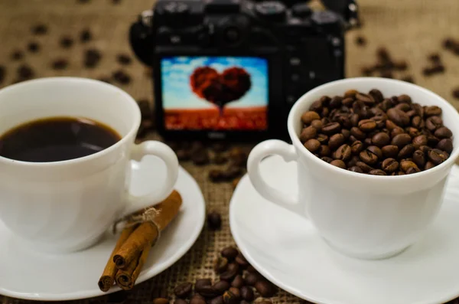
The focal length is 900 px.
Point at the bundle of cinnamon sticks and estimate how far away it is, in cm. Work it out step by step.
Pixel: (137, 246)
Edge pixels: (102, 290), (177, 192)
Span in pixels = √((177 − 102)² + (290 − 192)²) = 123 px
Physical span ≈ 6.5 cm
Distance = focal length × physical span ÷ span in pixels = 900 × 6.5 ÷ 123 = 47.6 cm
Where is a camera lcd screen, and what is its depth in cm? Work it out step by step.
Pixel: (215, 93)
Edge pixels: (162, 91), (268, 95)
Span in pixels = √((268 − 162)² + (95 − 91)²) = 106 px
Physical span ≈ 6.8 cm
Distance = focal length × physical span ÷ span in pixels = 900 × 6.8 ÷ 106 = 57.7 cm
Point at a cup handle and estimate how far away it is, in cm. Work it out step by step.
Pixel: (168, 177)
Edge pixels: (144, 207), (163, 143)
Span in pixels = √((163 − 144)² + (207 − 143)²) = 67 px
Physical span ≈ 3.6 cm
Distance = focal length × physical span ÷ span in pixels = 900 × 3.6 ÷ 67 = 48.4 cm
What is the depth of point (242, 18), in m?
0.56
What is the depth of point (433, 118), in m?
0.48
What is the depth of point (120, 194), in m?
0.49
